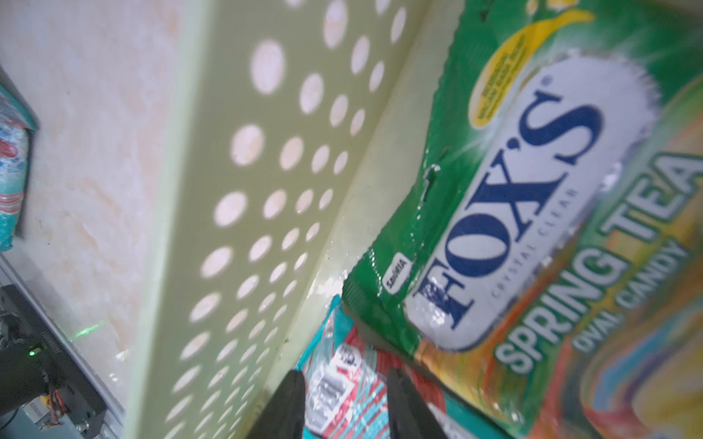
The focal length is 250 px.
**Distance of the spot at pixel <614, 64> from the lens? [centimeters] Round it.**
~6 cm

**distance from camera to the spot at pixel <409, 288>? [centimeters] Round it.**
~10 cm

**Need to know if the spot at pixel <249, 368> is further from the camera than the spot at pixel <406, 279>. Reply YES or NO.**
YES

**Estimate the distance that separates the spot at pixel <486, 335> and the spot at pixel <614, 64>. [centimeters] Round it.**
~8 cm

**So how far away from us is the spot at pixel <486, 335> in this picture? [centimeters] Round it.**
~8 cm

